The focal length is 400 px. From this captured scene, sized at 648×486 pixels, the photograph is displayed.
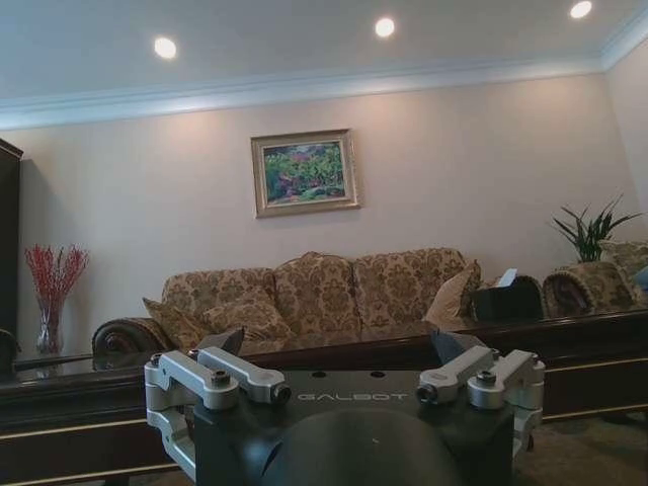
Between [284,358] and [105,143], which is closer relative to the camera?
[284,358]

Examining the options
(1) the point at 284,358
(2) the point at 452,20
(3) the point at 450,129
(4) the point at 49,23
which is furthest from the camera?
(3) the point at 450,129

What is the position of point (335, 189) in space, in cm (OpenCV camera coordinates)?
(11.9, -40.7, 288.6)

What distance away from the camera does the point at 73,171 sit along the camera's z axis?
2.881 metres

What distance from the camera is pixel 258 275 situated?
8.198 feet

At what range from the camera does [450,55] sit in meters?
2.994

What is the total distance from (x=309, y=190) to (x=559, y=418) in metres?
2.327

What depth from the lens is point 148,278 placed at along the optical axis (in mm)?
2742

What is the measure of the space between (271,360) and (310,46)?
255.1 cm

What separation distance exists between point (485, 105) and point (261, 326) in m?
2.372

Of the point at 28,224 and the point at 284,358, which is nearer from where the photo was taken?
the point at 284,358

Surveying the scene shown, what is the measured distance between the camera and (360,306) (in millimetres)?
2439

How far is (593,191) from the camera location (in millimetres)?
2915

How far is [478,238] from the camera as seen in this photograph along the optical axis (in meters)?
2.833

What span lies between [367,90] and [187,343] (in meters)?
2.252

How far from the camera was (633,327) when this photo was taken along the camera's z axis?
0.782m

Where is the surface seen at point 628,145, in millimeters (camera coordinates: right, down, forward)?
(2327, -758, 2952)

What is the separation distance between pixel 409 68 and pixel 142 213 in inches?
89.99

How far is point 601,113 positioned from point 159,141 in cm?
339.6

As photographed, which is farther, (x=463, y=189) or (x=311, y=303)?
(x=463, y=189)

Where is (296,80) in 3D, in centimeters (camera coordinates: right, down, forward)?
(-17.8, -126.8, 302.5)

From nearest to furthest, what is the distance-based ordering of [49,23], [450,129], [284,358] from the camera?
[284,358]
[49,23]
[450,129]

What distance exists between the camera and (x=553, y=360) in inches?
30.46
